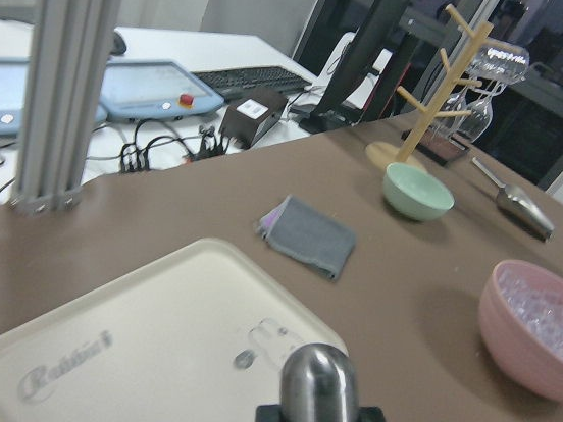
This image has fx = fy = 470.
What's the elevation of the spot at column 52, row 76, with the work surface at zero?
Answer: 130mm
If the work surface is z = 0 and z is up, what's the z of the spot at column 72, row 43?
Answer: 157mm
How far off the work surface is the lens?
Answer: 362mm
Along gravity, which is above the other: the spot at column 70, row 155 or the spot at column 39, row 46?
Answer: the spot at column 39, row 46
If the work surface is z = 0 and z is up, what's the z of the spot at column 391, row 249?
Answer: 0mm
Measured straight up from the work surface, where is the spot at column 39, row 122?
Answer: 91mm
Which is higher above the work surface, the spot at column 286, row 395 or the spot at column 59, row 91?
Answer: the spot at column 286, row 395
